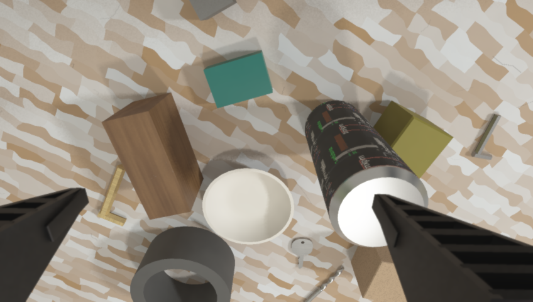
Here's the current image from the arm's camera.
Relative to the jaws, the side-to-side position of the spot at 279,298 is 28 mm to the right.
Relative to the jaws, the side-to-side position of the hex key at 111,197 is 147 mm to the left.
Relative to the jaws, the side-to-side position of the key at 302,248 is 52 mm to the right.
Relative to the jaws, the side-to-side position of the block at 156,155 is 73 mm to the left.
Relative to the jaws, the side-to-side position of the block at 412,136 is 126 mm to the right.
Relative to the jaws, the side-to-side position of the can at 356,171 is 59 mm to the right.
